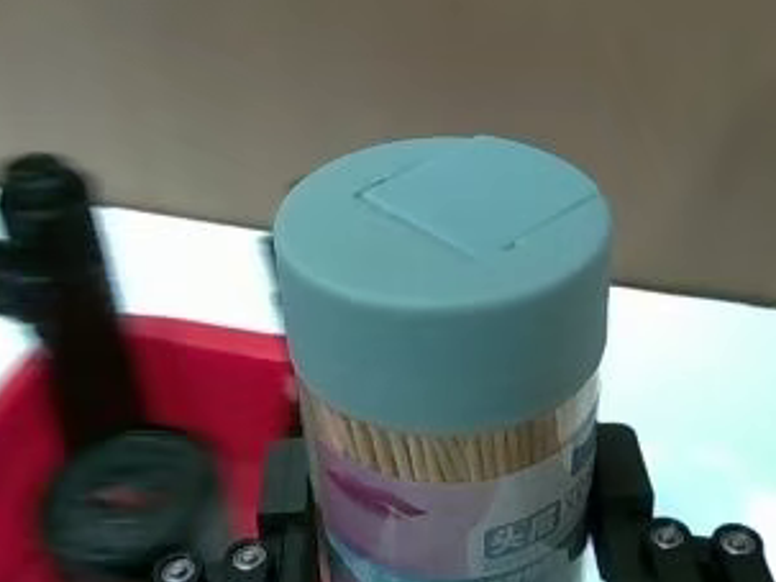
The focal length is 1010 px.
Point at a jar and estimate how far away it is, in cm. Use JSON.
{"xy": [441, 262], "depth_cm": 11.8}
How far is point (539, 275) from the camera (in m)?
0.118
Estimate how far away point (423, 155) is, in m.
0.141
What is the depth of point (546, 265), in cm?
11.9
